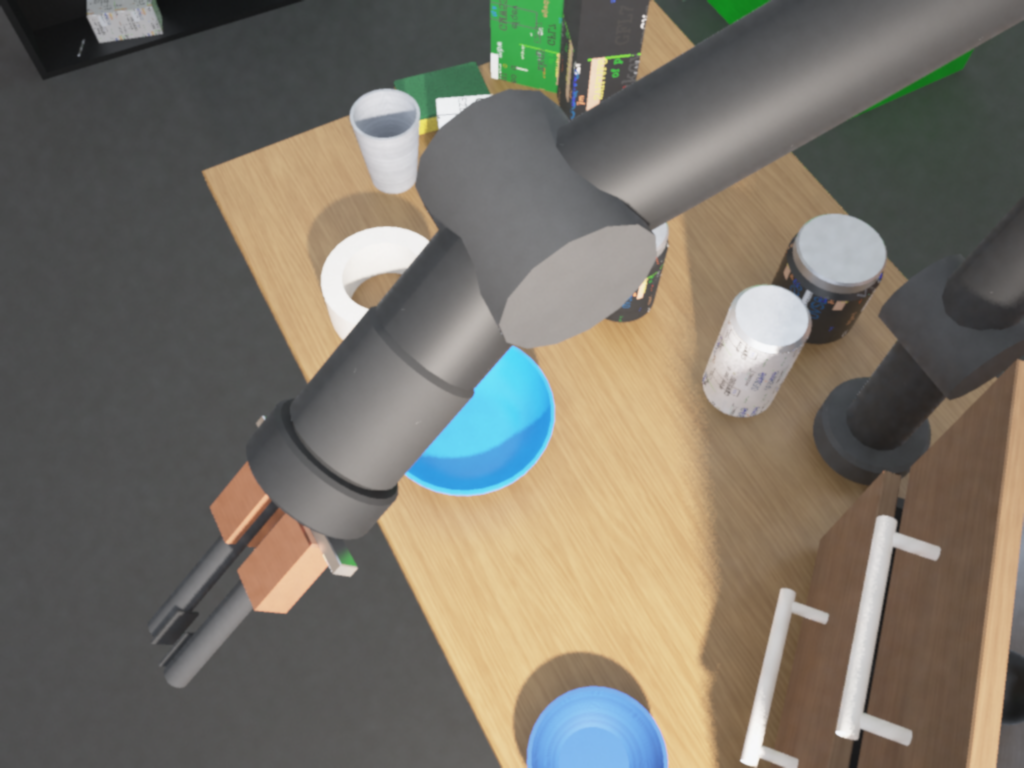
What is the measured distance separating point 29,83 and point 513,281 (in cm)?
238.8

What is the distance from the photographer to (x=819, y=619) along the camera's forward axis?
2.160 feet

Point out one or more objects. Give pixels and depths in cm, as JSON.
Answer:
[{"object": "cup", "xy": [392, 153], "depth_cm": 89.1}, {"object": "jar", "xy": [833, 272], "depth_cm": 79.1}]

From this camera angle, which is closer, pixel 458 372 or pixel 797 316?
pixel 458 372

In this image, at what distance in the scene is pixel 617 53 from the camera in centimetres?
89.3

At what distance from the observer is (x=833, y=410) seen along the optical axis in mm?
799

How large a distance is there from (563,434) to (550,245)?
50.3cm

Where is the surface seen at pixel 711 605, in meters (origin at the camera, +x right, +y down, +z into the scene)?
(0.163, 0.181, 0.752)

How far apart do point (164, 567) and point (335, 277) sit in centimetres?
107.2

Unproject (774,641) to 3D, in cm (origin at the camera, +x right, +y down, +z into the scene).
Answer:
(18.5, 18.1, 64.8)

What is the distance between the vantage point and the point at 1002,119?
2.259 metres

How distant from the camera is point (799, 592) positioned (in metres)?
0.757

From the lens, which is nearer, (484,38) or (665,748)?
(665,748)

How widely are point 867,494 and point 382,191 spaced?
56.2 cm

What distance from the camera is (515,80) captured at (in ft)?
3.368

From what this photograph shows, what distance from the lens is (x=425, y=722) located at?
1573mm

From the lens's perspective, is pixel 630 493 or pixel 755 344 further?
pixel 630 493

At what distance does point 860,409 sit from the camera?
765 millimetres
